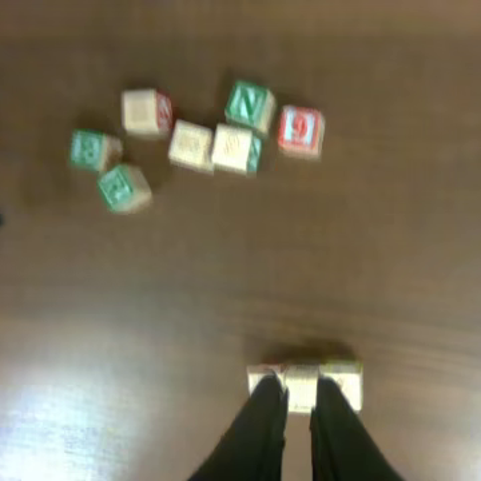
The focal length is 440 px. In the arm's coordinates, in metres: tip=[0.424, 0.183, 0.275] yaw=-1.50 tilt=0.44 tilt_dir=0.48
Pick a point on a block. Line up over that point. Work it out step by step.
Block: at (250, 111)
Where the gripper would land: (358, 270)
Gap right in the image ≈ -0.086 m
Gap up in the image ≈ 0.131 m
Image right, in the arm's axes = (cos(yaw), sin(yaw)) = (cos(-1.50), sin(-1.50)) = (0.071, -0.997)
Image up, in the arm's axes = (-sin(yaw), cos(yaw)) = (0.997, 0.071)
Move = gap right × image right + gap up × image up = -0.086 × (0.071, -0.997) + 0.131 × (0.997, 0.071) = (0.125, 0.095) m
Target = tip + move = (0.424, 0.183) + (0.125, 0.095) = (0.549, 0.278) m
Distance to move = √(0.125² + 0.095²) = 0.157 m
Already lined up (within 0.02 m)? 0.157 ≥ 0.02, so no
